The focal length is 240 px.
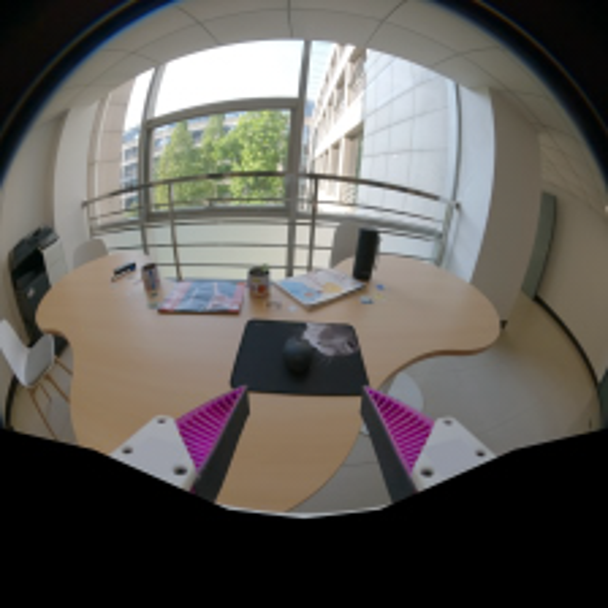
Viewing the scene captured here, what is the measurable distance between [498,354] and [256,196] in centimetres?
272.4

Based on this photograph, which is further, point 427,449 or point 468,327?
point 468,327

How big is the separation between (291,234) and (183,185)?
1130 millimetres

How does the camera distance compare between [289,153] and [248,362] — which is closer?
[248,362]

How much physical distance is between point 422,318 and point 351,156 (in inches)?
84.64

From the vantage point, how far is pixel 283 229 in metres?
2.015

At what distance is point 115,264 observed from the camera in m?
0.976

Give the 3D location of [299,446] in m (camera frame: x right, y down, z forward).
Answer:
(-0.008, 0.246, 0.355)

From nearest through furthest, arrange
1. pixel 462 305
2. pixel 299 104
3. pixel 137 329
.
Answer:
pixel 137 329, pixel 462 305, pixel 299 104

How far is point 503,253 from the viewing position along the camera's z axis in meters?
1.505

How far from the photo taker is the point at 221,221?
1.956m

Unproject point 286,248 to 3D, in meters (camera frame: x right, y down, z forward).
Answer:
(-0.161, -0.492, 2.089)

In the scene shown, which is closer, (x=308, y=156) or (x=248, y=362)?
(x=248, y=362)

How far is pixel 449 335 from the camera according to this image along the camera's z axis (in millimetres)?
652

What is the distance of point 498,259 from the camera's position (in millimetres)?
1540

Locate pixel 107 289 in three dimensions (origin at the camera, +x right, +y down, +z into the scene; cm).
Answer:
(-85.7, -6.1, 75.7)

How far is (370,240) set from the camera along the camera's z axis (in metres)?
0.858

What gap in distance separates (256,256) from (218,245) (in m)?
0.369

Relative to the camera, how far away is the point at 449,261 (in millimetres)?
2009

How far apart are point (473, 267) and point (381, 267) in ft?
3.960

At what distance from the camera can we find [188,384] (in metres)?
0.445

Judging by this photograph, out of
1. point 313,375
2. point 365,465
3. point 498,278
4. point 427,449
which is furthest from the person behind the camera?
point 498,278

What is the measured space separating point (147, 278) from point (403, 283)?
1.022 m
